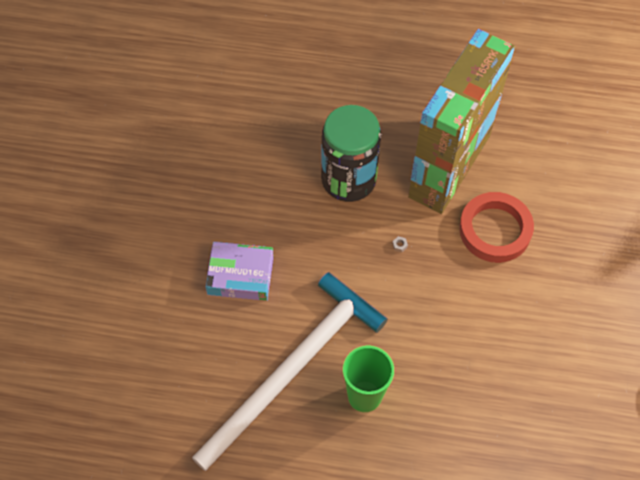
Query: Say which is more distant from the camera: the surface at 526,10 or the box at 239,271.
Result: the surface at 526,10
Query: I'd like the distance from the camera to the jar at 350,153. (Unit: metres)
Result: 1.42 m
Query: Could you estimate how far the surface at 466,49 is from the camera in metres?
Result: 1.40 m
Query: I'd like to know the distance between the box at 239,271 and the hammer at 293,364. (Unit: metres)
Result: 0.16 m
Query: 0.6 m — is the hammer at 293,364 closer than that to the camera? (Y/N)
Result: N
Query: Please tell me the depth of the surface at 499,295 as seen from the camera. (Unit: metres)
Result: 1.48 m
